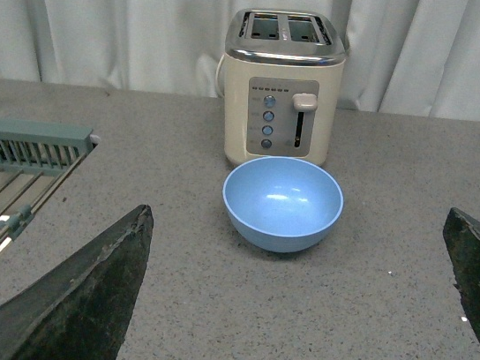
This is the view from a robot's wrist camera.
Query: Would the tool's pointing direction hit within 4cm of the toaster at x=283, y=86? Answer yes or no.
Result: No.
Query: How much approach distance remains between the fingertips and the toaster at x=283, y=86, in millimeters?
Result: 332mm.
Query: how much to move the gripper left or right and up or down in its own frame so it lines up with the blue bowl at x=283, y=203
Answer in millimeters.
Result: Right: 18mm, then down: 219mm.
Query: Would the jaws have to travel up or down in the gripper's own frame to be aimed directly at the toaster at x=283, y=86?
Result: Down.
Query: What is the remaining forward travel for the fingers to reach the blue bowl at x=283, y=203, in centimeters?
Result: 28.6cm.
